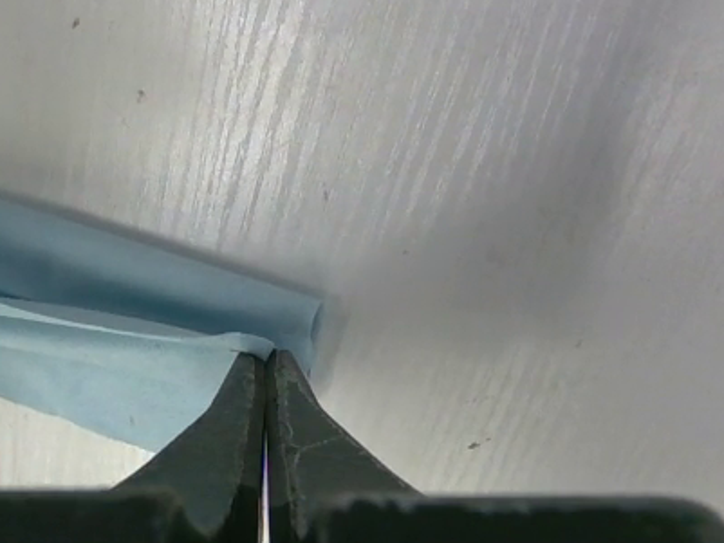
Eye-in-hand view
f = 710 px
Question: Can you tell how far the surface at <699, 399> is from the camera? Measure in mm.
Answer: 148 millimeters

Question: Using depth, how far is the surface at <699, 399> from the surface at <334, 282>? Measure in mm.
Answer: 77 millimeters

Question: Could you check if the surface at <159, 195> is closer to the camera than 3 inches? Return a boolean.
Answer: false

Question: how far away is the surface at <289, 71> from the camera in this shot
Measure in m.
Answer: 0.141 meters

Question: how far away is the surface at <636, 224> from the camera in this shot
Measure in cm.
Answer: 13.8 centimeters

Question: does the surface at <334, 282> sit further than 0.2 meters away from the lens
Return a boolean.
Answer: false

